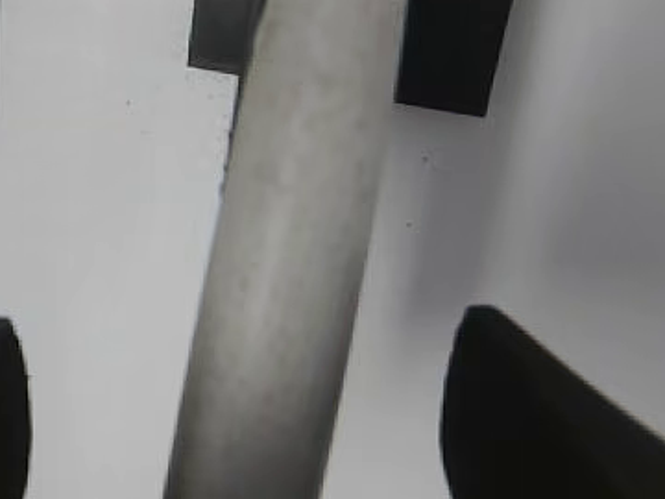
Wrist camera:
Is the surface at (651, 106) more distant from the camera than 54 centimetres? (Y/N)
N
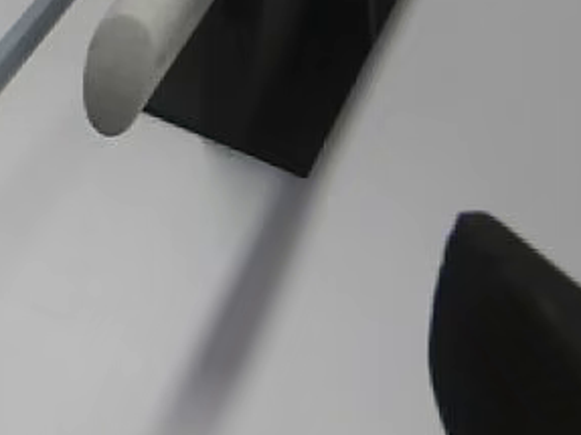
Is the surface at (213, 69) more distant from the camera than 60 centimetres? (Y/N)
N
